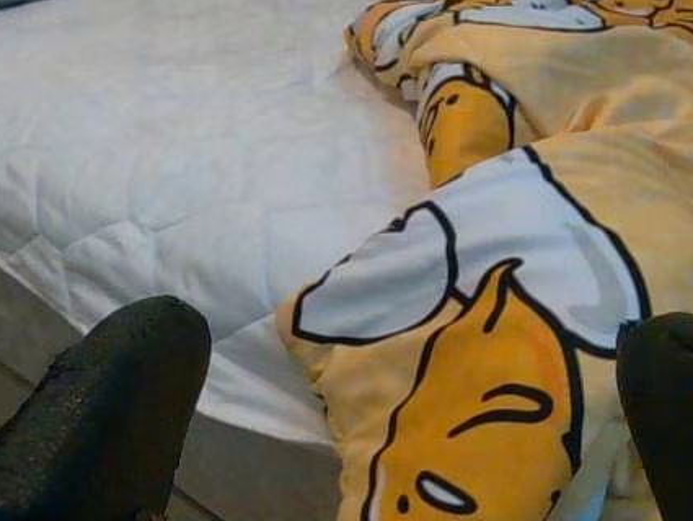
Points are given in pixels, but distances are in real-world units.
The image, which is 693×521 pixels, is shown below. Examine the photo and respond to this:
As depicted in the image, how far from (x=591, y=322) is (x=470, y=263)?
0.269 feet

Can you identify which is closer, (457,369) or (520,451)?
(520,451)

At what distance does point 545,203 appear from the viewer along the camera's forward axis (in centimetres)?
38.2

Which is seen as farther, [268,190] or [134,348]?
[268,190]

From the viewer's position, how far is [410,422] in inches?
13.07

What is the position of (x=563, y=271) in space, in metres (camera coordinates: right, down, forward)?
(0.112, 0.006, 0.337)

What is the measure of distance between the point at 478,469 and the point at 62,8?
41.84 inches

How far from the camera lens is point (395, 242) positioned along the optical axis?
1.348 ft

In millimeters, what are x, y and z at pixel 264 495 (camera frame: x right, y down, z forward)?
(-62, 184, 514)

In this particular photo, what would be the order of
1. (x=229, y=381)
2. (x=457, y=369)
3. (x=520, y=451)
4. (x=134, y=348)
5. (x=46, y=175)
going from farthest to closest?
(x=46, y=175)
(x=229, y=381)
(x=457, y=369)
(x=520, y=451)
(x=134, y=348)

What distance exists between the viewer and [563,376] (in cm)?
29.3

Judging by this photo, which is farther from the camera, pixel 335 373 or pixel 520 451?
pixel 335 373

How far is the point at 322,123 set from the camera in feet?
2.12

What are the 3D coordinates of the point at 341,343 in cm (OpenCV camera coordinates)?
(-0.2, 5.2, 40.9)

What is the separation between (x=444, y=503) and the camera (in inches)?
11.22

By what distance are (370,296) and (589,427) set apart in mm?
159

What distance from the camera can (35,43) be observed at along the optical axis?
95.3 centimetres

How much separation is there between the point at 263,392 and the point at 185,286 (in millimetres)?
113

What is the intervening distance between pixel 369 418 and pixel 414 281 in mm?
83

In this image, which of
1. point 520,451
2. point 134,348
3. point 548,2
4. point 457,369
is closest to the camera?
point 134,348

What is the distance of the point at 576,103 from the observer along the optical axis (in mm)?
488

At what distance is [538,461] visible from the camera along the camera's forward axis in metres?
0.28

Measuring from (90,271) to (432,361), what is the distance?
35.5 cm
